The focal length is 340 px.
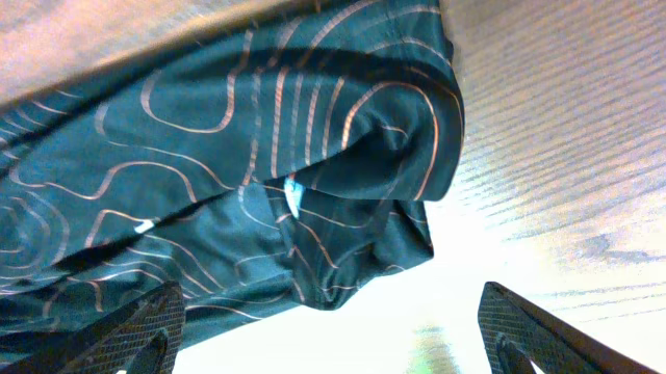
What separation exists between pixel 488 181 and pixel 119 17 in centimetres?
19.8

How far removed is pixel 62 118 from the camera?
6.70 inches

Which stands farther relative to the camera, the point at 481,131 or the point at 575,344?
the point at 481,131

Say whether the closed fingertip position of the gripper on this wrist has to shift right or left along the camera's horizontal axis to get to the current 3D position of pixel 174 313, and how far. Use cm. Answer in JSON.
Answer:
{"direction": "left", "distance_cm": 4.2}

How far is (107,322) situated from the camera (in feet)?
0.224

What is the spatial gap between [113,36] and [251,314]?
0.190 meters

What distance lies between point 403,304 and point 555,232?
107mm

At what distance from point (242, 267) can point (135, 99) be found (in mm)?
111

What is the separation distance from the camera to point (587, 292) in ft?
0.742

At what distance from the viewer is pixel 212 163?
0.173 metres

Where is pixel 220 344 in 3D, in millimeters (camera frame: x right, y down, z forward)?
(-87, 126, 266)

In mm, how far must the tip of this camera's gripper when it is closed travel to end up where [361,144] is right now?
81

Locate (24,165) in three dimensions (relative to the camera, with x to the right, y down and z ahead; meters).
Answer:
(-0.165, -0.011, 0.180)

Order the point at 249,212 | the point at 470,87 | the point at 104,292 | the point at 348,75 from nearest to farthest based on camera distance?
the point at 348,75, the point at 470,87, the point at 249,212, the point at 104,292

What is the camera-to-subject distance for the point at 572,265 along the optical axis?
0.703 ft

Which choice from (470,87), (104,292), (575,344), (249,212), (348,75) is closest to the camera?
(575,344)

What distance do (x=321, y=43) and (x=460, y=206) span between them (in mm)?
119

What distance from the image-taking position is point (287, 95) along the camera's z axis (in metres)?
0.146

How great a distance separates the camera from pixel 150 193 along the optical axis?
190 mm

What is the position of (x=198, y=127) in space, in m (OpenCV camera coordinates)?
(-0.063, -0.028, 0.161)

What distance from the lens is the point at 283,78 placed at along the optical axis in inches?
5.61

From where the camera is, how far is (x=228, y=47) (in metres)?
0.145

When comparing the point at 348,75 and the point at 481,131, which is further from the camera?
the point at 481,131

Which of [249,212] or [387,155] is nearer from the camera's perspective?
[387,155]

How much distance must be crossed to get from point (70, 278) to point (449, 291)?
0.253 metres

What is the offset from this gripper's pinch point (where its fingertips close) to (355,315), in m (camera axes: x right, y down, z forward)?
(0.019, 0.059, 0.149)

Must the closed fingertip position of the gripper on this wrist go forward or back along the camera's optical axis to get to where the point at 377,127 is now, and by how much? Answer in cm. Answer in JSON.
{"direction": "forward", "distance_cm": 5.1}
